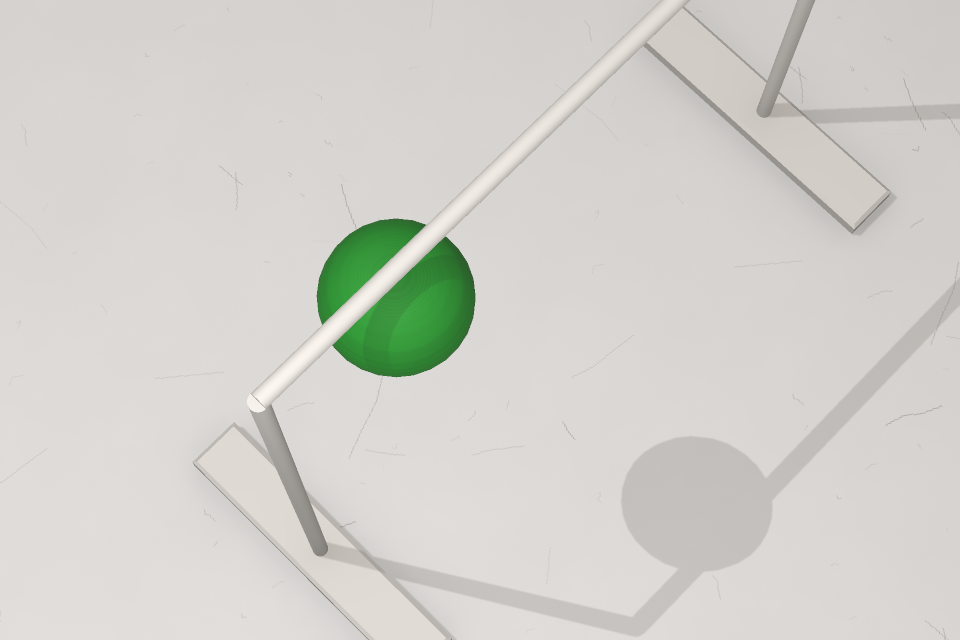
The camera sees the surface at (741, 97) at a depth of 1.14 m.
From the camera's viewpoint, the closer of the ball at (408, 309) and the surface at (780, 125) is the ball at (408, 309).
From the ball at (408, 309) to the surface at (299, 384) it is 0.34 m.
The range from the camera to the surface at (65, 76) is 1.16 m.
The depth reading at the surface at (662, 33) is 1.15 m.
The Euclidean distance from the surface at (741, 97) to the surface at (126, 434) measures 0.38 m.
